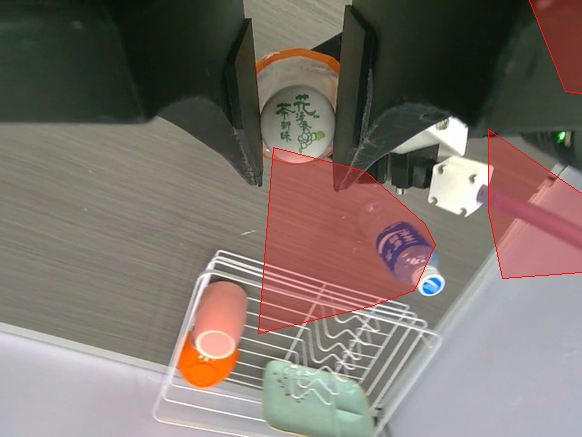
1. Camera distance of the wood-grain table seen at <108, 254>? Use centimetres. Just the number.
58.4
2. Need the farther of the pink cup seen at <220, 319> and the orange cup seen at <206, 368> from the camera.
orange cup
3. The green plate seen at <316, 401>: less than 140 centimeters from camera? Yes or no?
yes
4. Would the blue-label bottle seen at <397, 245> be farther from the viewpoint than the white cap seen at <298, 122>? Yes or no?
yes
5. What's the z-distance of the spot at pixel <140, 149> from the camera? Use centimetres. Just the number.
52.4
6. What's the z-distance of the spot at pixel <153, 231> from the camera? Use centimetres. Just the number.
57.6
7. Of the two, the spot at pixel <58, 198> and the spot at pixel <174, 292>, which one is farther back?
spot at pixel <174, 292>
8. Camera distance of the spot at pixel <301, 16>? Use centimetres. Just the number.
47.4
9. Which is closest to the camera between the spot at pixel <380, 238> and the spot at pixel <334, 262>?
spot at pixel <380, 238>
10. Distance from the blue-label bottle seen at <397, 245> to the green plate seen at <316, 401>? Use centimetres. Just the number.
37.2
